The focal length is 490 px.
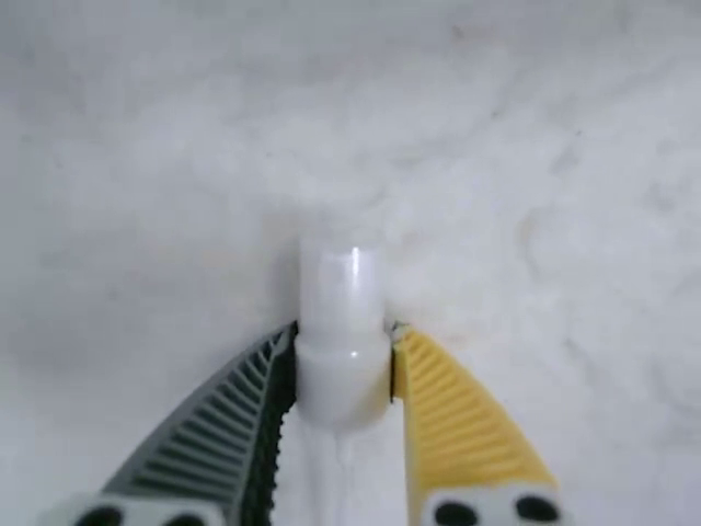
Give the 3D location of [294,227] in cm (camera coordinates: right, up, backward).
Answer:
(-1.4, 0.9, -12.1)

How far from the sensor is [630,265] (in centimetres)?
12.8

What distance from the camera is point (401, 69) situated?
0.112m

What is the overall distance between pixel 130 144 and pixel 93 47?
0.021 m

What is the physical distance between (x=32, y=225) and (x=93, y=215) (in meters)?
0.015

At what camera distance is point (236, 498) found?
0.077 m

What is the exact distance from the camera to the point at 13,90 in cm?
11.0

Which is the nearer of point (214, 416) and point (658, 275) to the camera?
point (214, 416)

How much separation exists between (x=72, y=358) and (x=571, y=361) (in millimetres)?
132

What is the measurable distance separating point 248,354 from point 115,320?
0.040m

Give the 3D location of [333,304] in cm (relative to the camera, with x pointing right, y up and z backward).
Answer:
(-0.4, -0.9, -11.0)

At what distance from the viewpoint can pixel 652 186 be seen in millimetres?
122

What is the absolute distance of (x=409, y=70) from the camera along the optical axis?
0.112m

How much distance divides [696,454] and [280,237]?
13.8 cm

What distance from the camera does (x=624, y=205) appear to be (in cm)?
12.3

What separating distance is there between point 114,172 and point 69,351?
4.9cm

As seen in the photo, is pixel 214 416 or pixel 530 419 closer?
pixel 214 416

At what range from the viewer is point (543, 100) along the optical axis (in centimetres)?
11.5

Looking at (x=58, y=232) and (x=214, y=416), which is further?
(x=58, y=232)

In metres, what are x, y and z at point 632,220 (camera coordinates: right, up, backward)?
(0.071, 0.011, -0.125)

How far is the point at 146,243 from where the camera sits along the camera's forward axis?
0.121 meters
